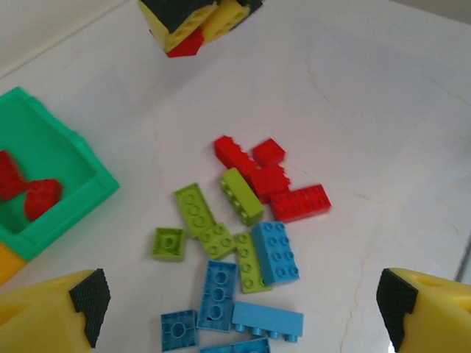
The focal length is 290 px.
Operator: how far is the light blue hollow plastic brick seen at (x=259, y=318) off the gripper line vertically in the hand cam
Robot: Down by 0.156 meters
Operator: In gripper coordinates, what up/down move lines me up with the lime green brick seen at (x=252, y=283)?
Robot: Down by 0.154 meters
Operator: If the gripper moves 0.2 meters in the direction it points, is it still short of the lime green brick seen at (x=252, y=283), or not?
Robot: No
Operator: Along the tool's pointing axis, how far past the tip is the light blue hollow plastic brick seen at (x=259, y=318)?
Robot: ~0.110 meters
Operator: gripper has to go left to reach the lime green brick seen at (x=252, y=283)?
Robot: No
